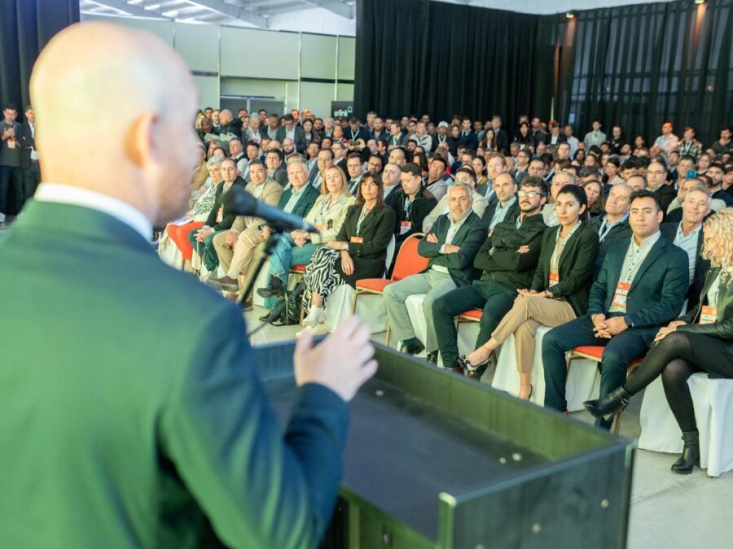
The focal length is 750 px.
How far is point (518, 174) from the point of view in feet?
27.8

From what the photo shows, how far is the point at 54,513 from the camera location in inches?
27.4

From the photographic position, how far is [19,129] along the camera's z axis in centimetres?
921

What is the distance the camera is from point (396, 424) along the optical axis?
1360 millimetres

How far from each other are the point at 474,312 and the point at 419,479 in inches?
119

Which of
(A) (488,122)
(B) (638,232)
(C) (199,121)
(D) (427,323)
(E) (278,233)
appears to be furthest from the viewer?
(A) (488,122)

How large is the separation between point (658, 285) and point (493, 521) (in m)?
2.86

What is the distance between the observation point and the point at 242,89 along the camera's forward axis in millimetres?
14748

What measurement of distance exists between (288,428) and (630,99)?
15.0 metres

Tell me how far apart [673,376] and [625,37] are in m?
12.7

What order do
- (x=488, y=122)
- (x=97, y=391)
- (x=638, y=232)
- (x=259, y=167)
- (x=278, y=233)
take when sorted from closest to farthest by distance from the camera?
(x=97, y=391)
(x=278, y=233)
(x=638, y=232)
(x=259, y=167)
(x=488, y=122)

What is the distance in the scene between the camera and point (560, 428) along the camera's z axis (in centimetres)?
117

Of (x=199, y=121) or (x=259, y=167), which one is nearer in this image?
(x=259, y=167)

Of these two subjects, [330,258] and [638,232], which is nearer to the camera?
[638,232]

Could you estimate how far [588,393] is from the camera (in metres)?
3.77

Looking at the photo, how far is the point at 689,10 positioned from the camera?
13.3 metres

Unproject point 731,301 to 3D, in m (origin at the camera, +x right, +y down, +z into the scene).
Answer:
(1.48, 0.11, 3.10)

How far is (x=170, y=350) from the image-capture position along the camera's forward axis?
64cm

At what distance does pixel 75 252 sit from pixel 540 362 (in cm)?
334

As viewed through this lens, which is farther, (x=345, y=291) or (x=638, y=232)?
(x=345, y=291)

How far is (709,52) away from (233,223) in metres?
10.3

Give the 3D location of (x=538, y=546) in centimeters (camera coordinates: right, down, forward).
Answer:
(23, 36, 101)

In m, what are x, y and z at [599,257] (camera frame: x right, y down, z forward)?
(1.26, -0.09, 4.11)
